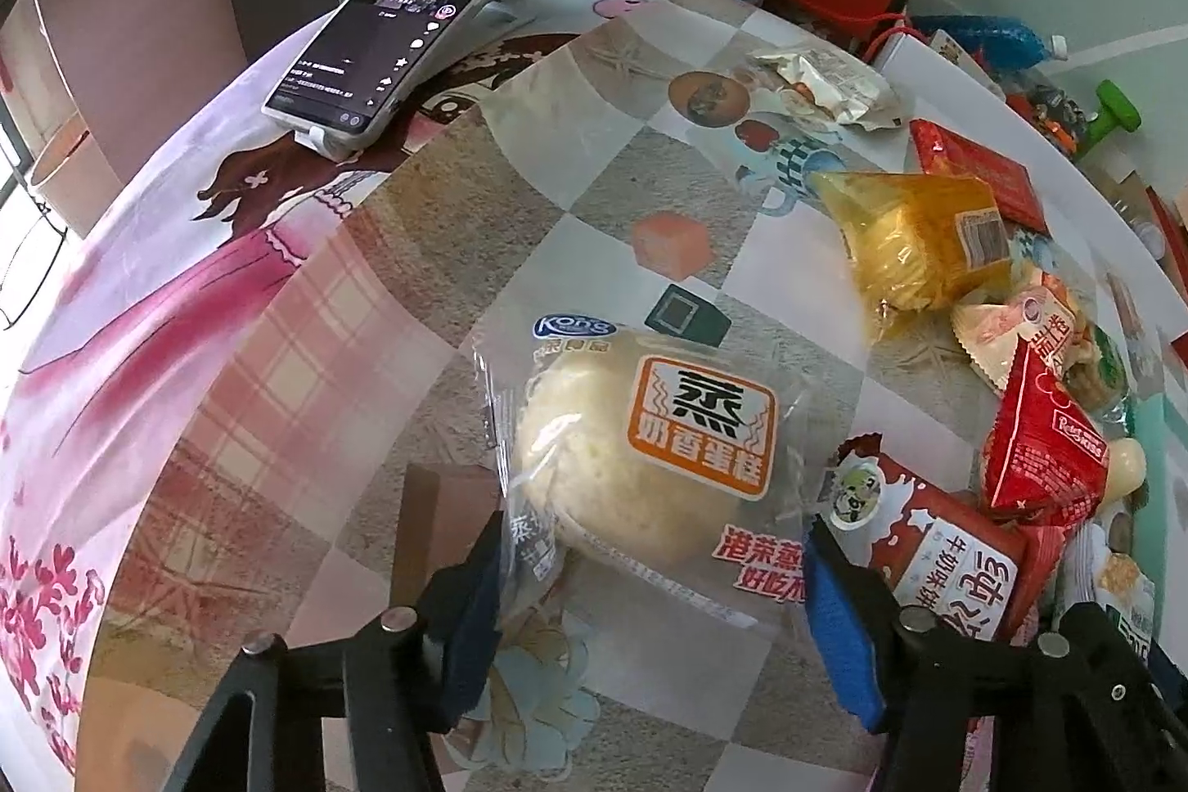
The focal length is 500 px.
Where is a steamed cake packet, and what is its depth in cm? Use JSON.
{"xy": [647, 452], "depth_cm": 9.3}
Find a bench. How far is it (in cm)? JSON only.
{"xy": [328, 354], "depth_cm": 10.9}
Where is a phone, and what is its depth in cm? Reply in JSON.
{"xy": [418, 11], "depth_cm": 15.7}
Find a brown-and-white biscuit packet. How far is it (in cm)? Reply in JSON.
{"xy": [942, 559], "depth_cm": 11.0}
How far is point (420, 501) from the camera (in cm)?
12.2
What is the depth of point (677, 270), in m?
0.170
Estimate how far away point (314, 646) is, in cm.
6.7
